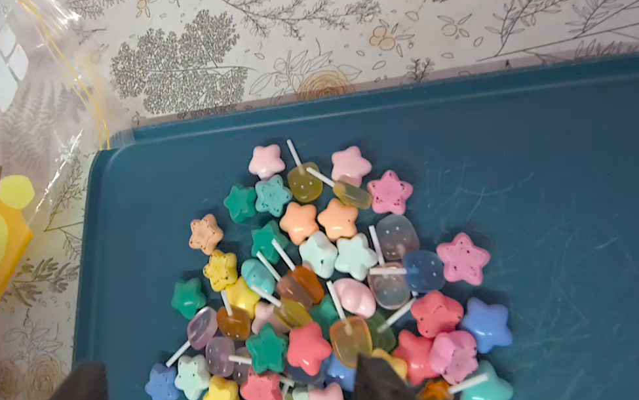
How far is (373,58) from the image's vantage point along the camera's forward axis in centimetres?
29.8

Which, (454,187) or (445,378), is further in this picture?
(454,187)

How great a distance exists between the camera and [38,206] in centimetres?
29.5

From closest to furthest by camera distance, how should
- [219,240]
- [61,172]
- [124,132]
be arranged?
[219,240] → [124,132] → [61,172]

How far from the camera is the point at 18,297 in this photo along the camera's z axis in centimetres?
33.9

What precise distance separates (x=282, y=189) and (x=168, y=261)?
3.93 inches

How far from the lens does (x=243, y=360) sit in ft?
0.87

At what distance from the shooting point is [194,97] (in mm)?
324

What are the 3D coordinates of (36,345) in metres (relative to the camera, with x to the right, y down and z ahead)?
(-0.225, 0.108, 0.327)

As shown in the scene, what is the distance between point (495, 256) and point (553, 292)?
1.09 inches

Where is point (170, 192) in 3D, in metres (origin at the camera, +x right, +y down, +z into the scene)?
(-0.111, -0.006, 0.311)

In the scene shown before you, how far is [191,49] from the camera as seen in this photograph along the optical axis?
1.083 feet

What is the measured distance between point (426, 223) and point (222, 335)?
13.9 cm

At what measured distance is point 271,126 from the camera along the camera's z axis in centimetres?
30.1

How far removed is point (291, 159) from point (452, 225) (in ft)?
0.33

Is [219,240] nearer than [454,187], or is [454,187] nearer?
[454,187]

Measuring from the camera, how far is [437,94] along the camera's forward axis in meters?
0.28

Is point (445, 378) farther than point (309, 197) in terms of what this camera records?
No

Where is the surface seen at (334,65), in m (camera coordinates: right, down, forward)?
(0.008, -0.087, 0.302)

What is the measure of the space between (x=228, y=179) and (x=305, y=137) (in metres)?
0.06

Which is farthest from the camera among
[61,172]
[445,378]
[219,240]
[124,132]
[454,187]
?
[61,172]

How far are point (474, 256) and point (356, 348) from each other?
0.07 metres

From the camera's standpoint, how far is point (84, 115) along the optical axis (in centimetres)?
34.7
